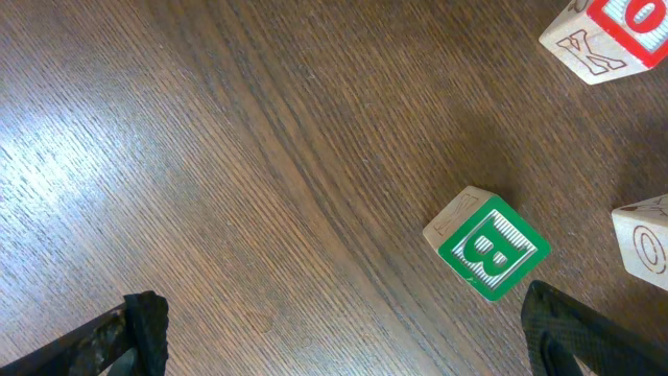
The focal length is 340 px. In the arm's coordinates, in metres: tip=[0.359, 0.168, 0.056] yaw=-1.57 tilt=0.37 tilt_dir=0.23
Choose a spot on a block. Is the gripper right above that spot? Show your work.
Block: at (606, 36)
Where the gripper would land: (344, 247)
Gap right in the picture ≈ 0.090 m
Gap up in the picture ≈ 0.085 m
Picture right, in the arm's axes = (cos(yaw), sin(yaw)) = (cos(-1.57), sin(-1.57)) = (0.001, -1.000)
Picture up, in the arm's axes = (-sin(yaw), cos(yaw)) = (1.000, 0.001)
Move = gap right · picture right + gap up · picture up = 0.090 · (0.001, -1.000) + 0.085 · (1.000, 0.001) = (0.085, -0.090) m
Target = tip + move = (0.359, 0.168) + (0.085, -0.090) = (0.444, 0.078) m
Length of the move = √(0.085² + (-0.090)²) = 0.124 m
Lined up (within 0.02 m)? 0.124 ≥ 0.02, so no
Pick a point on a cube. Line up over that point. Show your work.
Cube: at (639, 218)
Where the gripper would land: (344, 247)
Gap right in the picture ≈ 0.117 m
Gap up in the picture ≈ 0.019 m
Picture right, in the arm's axes = (cos(yaw), sin(yaw)) = (cos(-1.57), sin(-1.57)) = (0.001, -1.000)
Picture up, in the arm's axes = (-sin(yaw), cos(yaw)) = (1.000, 0.001)
Move = gap right · picture right + gap up · picture up = 0.117 · (0.001, -1.000) + 0.019 · (1.000, 0.001) = (0.019, -0.117) m
Target = tip + move = (0.359, 0.168) + (0.019, -0.117) = (0.378, 0.051) m
Length of the move = √(0.019² + (-0.117)²) = 0.119 m
Lined up before moving (within 0.02 m)? 0.119 ≥ 0.02, so no
